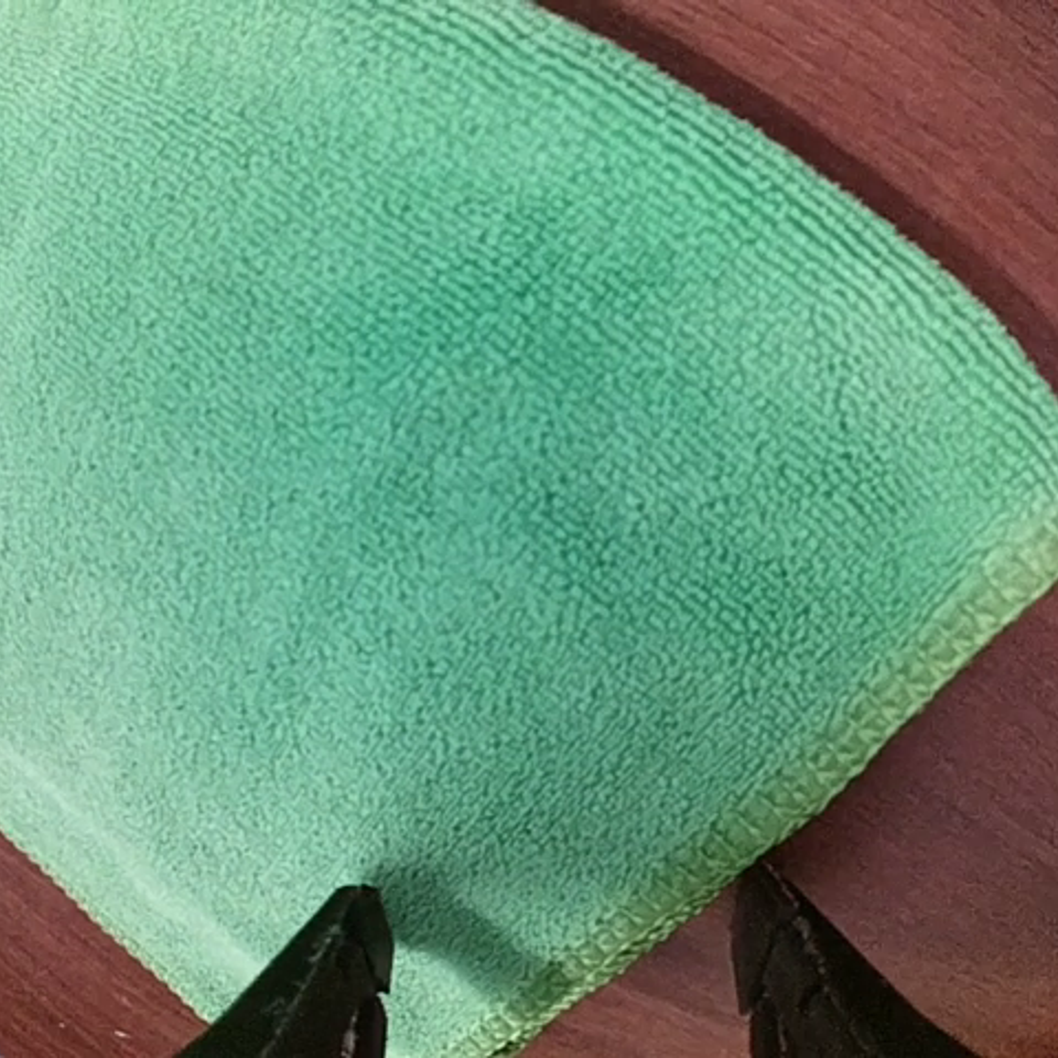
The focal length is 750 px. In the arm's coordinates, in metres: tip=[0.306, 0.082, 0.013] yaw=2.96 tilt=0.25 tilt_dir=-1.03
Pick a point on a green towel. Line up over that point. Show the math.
Green towel: at (406, 463)
Going straight down, the gripper lands at: (565, 923)
Offset right in the picture: about -0.015 m
Offset up in the picture: about 0.062 m
Picture right, in the arm's axes = (cos(yaw), sin(yaw)) = (cos(2.96), sin(2.96)) = (-0.984, 0.181)
Picture up, in the arm's axes = (-sin(yaw), cos(yaw)) = (-0.181, -0.984)
Move = offset right * picture right + offset up * picture up = -0.015 * (-0.984, 0.181) + 0.062 * (-0.181, -0.984) = (0.004, -0.064) m
Target = tip + move = (0.306, 0.082) + (0.004, -0.064) = (0.310, 0.018) m
Length of the move = sqrt(0.004^2 + (-0.064)^2) = 0.064 m
Lined up to begin with (within 0.02 m)? 0.064 >= 0.02, so no
